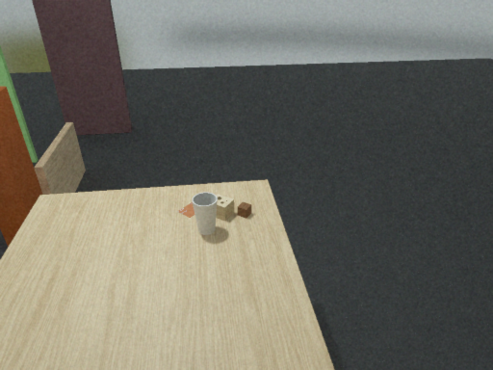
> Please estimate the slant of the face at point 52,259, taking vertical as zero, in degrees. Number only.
90
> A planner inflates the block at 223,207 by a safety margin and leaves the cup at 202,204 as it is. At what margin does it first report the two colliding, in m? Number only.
0.03
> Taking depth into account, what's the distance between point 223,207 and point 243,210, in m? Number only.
0.06
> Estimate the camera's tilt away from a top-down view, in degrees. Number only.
58
